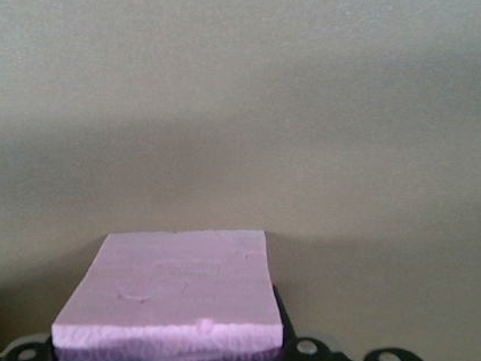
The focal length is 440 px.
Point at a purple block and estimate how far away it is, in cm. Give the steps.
Position in the image: (170, 328)
Edge pixels: (55, 322), (280, 322)
Span in pixels = 280 - 55 = 225 px
Real span ≈ 5.7 cm
Distance = focal length · real span / span in pixels = 440 · 5.7 / 225 = 11.1 cm
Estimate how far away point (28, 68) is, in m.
0.154
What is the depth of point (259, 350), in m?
0.109
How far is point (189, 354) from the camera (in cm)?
11.0
